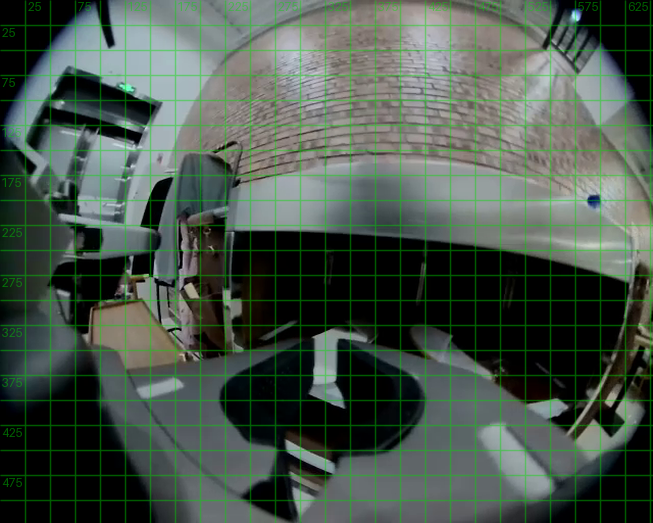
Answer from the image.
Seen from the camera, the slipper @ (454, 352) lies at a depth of 24.1 cm.
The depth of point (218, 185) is 61.0 cm.
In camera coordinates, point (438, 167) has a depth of 11.2 cm.
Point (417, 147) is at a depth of 51.6 cm.
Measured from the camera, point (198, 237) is 33.2 cm away.
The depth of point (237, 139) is 87.6 cm.
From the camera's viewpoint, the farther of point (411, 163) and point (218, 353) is point (218, 353).
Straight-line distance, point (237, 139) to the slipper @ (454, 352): 158.8 cm.
